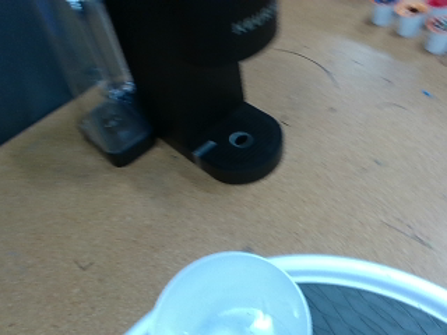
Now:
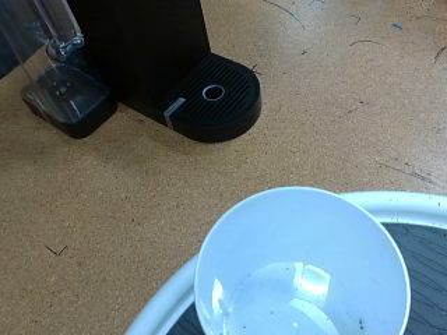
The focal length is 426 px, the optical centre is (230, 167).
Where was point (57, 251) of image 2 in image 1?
[83, 266]
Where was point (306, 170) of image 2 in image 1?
[313, 220]
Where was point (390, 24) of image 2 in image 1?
[420, 91]
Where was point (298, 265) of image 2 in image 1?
[258, 313]
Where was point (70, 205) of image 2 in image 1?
[101, 226]
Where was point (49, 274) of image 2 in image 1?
[73, 285]
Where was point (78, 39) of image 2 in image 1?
[127, 87]
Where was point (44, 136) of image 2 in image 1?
[89, 161]
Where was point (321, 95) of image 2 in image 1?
[340, 151]
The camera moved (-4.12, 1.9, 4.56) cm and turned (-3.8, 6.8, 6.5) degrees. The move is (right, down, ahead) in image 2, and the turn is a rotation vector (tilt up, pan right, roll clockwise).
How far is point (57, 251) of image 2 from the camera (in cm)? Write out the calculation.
Match in image 1: (83, 266)
Lens distortion: small
With the camera's turn undone = (83, 266) rotated by (3.8, -6.8, -6.5) degrees = (38, 260)
Parallax in x = 38 - 57 = -19 px
Pixels from centre = 38 - 230 = -192 px
Depth = (focal length * move right - pixels from centre * move ahead) / parallax = (426 * (-4.12) - (-192) * 4.56) / (-19) = (-1755.12 - (-875.52)) / (-19) = -879.6 / (-19) = 46.3 cm
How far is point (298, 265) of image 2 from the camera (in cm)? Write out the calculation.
Match in image 1: (258, 313)
Lens distortion: small
With the camera's turn undone = (258, 313) rotated by (3.8, -6.8, -6.5) degrees = (222, 281)
Parallax in x = 222 - 298 = -76 px
Pixels from centre = 222 - 230 = -8 px
Depth = (focal length * move right - pixels from centre * move ahead) / parallax = (426 * (-4.12) - (-8) * 4.56) / (-76) = (-1755.12 - (-36.48)) / (-76) = -1718.64 / (-76) = 22.6 cm
